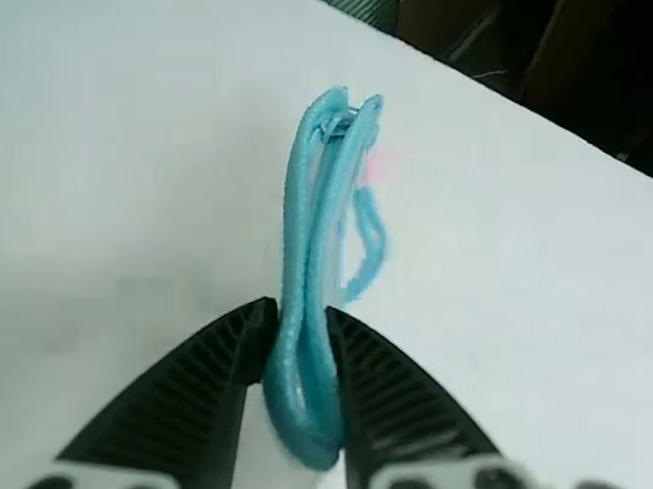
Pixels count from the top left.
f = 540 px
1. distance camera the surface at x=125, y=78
It's 0.51 m away.
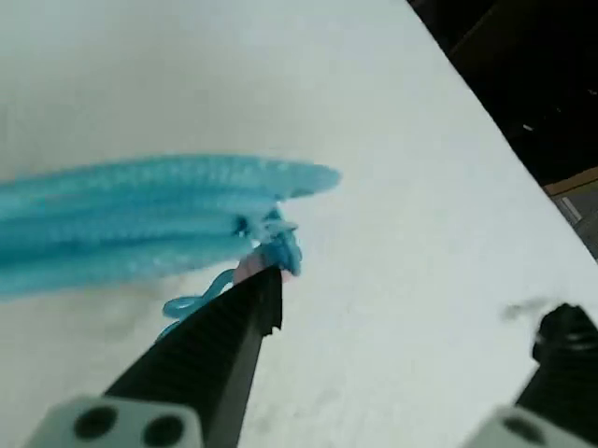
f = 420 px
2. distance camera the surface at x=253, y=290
It's 0.13 m away.
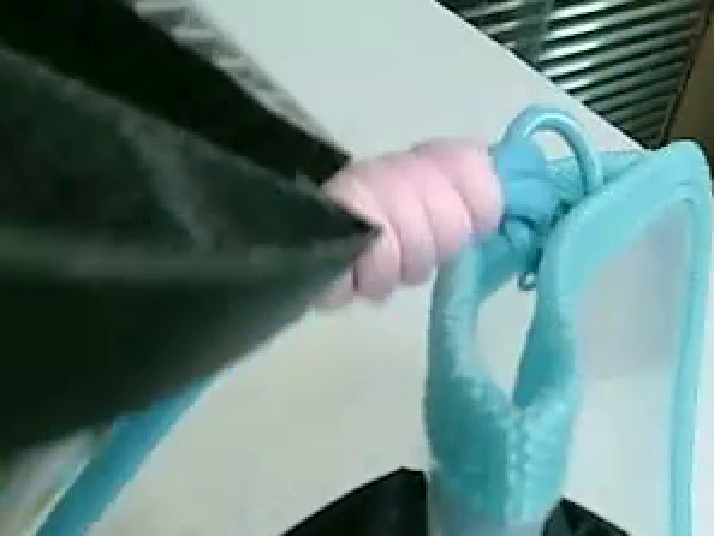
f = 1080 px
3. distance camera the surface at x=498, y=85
It's 0.59 m away.
